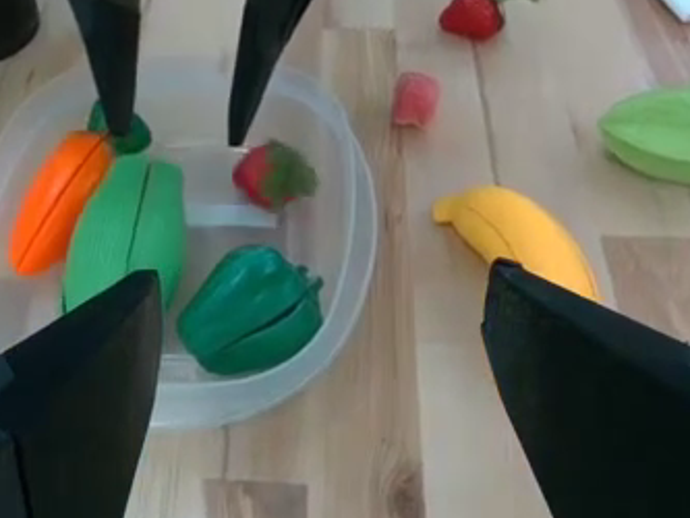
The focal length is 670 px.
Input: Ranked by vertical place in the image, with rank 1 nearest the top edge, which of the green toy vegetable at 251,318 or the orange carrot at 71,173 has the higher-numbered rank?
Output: The green toy vegetable
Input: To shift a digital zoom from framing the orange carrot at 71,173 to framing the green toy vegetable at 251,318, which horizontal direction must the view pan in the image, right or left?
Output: Right
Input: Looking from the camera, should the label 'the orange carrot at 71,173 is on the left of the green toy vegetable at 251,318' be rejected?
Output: No
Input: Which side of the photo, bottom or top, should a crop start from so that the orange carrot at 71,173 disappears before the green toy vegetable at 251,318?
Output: Top
